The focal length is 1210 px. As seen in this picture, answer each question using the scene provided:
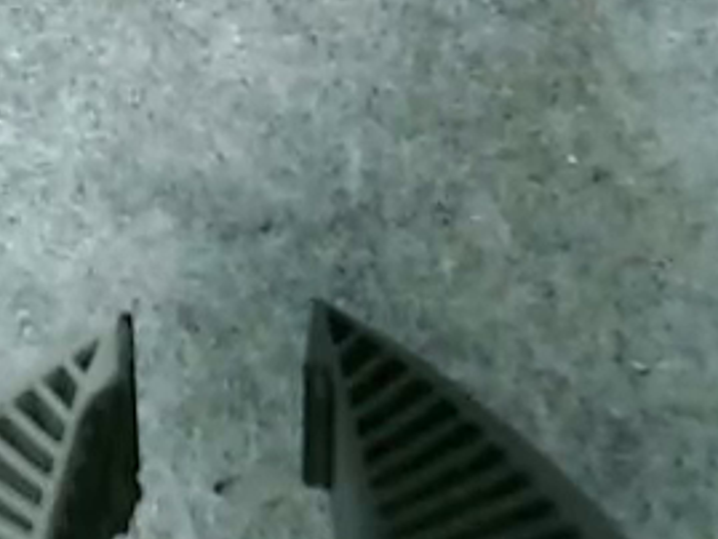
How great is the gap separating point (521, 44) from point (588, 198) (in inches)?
0.84

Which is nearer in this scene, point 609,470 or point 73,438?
point 73,438

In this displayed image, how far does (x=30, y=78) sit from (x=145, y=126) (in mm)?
15

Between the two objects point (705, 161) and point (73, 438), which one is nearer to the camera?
point (73, 438)

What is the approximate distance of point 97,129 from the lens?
145 millimetres

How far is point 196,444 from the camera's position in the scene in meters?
0.15

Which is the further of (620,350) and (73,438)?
(620,350)

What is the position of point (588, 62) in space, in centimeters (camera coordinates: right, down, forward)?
(2.9, -2.6, 15.4)

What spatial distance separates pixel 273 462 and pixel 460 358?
27 mm

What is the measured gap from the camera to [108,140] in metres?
0.15

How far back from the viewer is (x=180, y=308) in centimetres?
14.9

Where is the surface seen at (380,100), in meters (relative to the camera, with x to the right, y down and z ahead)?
(0.003, -0.021, 0.150)

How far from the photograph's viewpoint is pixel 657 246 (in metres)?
0.16

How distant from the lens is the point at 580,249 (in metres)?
0.16

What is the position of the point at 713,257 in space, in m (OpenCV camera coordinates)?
(0.045, -0.002, 0.161)

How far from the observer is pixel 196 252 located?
149 millimetres

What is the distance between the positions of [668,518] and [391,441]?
0.230 ft

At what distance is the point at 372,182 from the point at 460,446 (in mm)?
52

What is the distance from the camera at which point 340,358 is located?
0.392ft

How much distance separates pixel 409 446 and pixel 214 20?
0.06 metres

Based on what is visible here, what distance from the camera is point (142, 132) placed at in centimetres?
14.6
